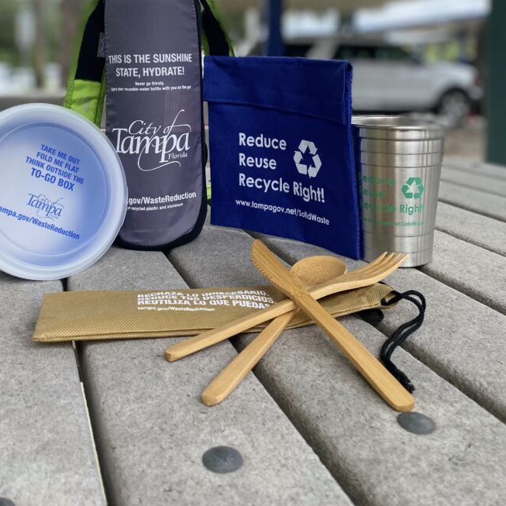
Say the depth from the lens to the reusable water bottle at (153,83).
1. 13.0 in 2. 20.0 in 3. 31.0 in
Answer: 3.
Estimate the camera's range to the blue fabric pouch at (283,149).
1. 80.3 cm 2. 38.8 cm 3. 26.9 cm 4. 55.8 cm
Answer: 1.
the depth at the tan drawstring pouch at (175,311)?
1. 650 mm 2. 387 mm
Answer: 1.
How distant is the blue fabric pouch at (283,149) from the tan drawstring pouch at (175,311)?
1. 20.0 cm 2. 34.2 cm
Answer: 1.
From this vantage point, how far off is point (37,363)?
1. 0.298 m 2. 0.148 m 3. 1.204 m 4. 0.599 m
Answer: 4.
